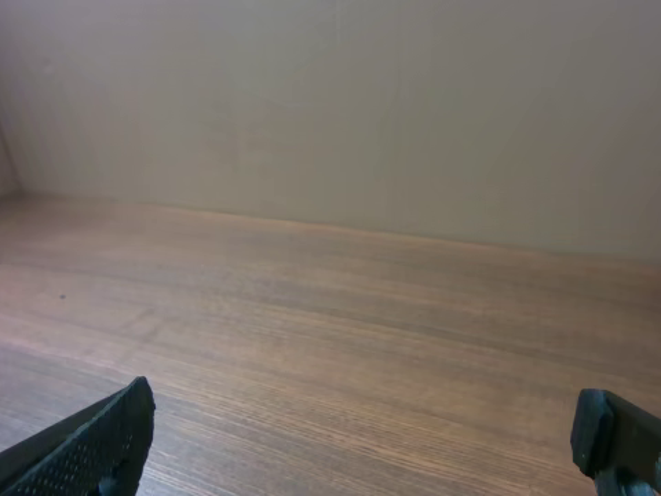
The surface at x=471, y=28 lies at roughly 51.6 cm from the camera.
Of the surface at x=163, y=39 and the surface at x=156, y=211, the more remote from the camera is the surface at x=156, y=211.
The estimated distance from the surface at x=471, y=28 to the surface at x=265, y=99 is 30.8 cm.
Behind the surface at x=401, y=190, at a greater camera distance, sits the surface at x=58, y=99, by 21.1 cm.
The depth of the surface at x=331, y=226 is 69.7 cm.
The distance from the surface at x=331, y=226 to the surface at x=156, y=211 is 32.8 cm.
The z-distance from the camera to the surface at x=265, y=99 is 66.9 cm.
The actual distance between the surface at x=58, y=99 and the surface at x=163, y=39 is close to 28.0 cm.
